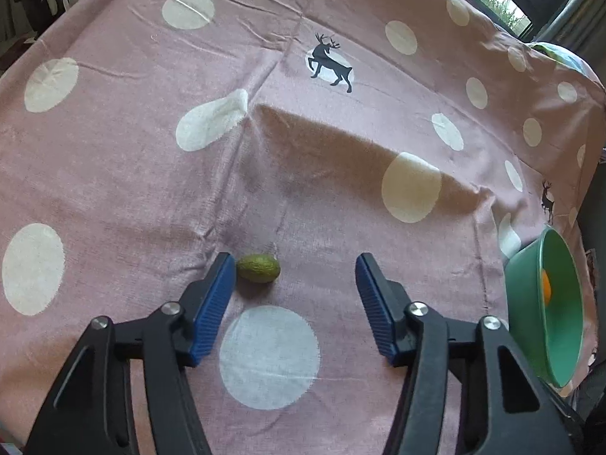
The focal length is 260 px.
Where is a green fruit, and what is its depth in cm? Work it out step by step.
Pixel: (257, 268)
Edges: (258, 254), (258, 283)
Span in pixels = 283 - 254 = 29 px
True span ≈ 1.7 cm
Depth = focal length * true span / span in pixels = 260 * 1.7 / 29 = 15.2 cm
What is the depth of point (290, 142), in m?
0.20
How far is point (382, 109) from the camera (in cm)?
28.5
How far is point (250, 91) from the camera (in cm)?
20.1
